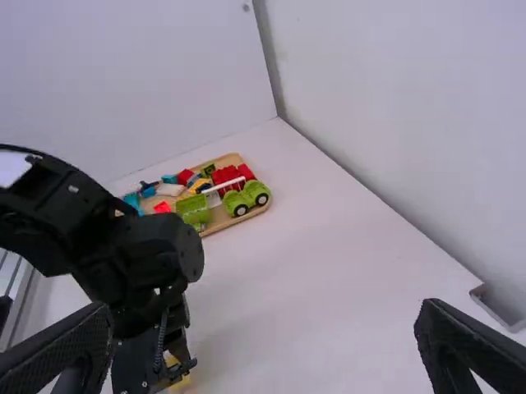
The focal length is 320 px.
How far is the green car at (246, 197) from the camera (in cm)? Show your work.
Real size ≈ 9.2 cm
Endpoints: (226, 208), (267, 187)
Apparent size = √((267 - 226)² + (208 - 187)²) = 46 px
Distance from the camera = focal length × real size / apparent size = 320 × 9.2 / 46 = 64.0 cm
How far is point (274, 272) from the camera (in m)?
0.524
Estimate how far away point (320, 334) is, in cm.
42.5
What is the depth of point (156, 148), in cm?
90.5
